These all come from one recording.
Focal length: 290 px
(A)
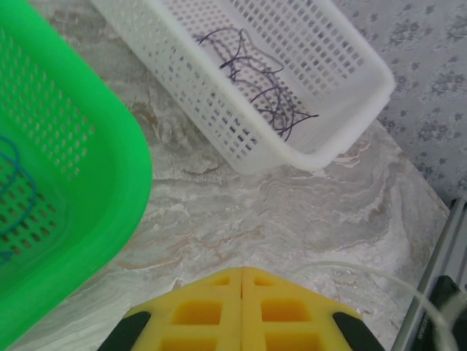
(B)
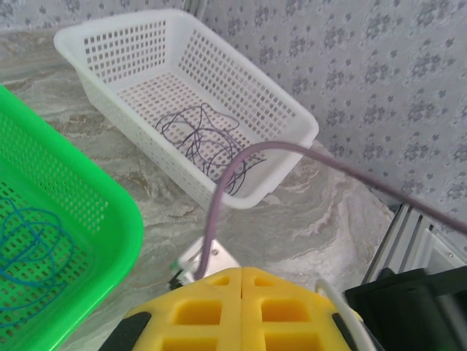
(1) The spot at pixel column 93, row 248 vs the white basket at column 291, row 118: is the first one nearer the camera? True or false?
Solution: true
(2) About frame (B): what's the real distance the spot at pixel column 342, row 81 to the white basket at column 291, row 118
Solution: About 20.9 cm.
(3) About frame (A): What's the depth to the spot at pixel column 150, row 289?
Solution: 22.4 cm from the camera.
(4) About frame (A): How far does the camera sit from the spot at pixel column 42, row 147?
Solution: The camera is 21.1 cm from the spot at pixel column 42, row 147.
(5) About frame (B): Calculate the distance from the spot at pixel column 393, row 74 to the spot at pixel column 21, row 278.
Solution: Estimated: 66.8 cm.
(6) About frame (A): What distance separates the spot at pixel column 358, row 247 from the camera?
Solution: The camera is 35.1 cm from the spot at pixel column 358, row 247.
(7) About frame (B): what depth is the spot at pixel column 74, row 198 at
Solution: Estimated at 31.9 cm.
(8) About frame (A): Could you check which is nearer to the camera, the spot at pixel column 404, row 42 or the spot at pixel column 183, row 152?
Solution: The spot at pixel column 183, row 152 is nearer the lens.
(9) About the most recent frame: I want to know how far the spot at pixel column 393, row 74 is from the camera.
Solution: Roughly 55.8 cm.
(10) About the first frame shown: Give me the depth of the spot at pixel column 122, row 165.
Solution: Maybe 15.9 cm.
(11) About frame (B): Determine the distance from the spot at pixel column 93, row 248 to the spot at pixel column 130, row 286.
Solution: It comes to 6.3 cm.
